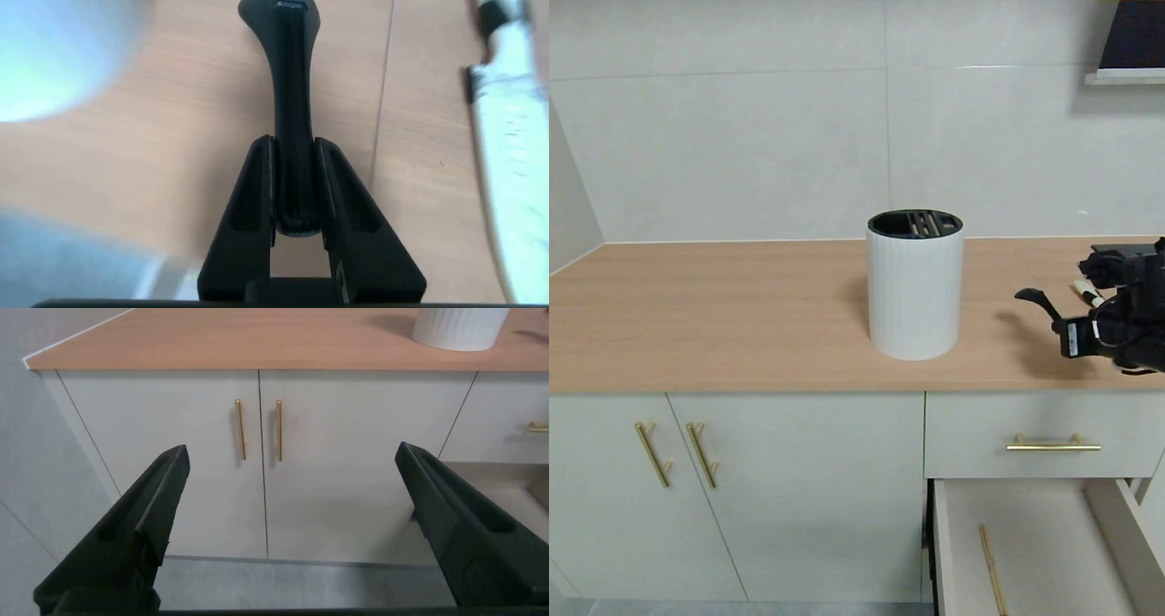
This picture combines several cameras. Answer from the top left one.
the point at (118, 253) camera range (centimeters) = 17.3
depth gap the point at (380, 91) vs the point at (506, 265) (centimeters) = 6.9
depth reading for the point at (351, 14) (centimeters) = 28.1
